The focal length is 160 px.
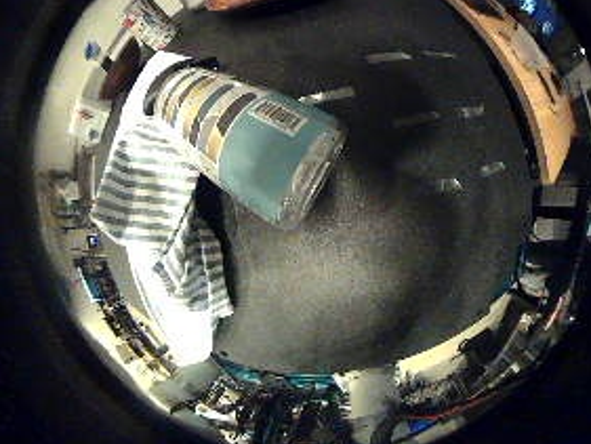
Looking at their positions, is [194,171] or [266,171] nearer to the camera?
[266,171]

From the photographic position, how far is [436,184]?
100mm

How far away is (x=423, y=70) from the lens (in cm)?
7.2

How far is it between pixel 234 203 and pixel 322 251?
3.63 inches

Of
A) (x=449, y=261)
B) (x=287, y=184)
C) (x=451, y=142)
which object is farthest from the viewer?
(x=449, y=261)

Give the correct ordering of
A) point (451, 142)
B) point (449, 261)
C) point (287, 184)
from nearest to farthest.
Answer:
point (287, 184) → point (451, 142) → point (449, 261)

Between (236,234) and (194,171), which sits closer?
(194,171)

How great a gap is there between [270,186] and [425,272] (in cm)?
15.4

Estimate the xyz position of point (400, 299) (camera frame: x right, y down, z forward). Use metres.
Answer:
(0.094, 0.082, 0.128)

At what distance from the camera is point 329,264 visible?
13.7 centimetres

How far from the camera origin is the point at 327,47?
0.306ft

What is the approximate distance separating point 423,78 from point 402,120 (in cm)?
6.1

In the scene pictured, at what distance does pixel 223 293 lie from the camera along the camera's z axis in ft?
0.50

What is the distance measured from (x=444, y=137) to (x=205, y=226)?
0.790 ft

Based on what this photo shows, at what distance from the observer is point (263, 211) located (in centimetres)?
7.3

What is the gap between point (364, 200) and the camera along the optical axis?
0.12 m

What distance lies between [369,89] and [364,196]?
9.8cm

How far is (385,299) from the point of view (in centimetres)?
13.2

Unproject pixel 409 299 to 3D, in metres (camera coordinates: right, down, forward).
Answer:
(0.103, 0.084, 0.127)

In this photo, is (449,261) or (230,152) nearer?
(230,152)

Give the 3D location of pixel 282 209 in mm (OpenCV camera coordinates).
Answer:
(-5, -5, 68)

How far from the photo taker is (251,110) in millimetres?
58

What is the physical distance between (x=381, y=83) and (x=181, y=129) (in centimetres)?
16.4
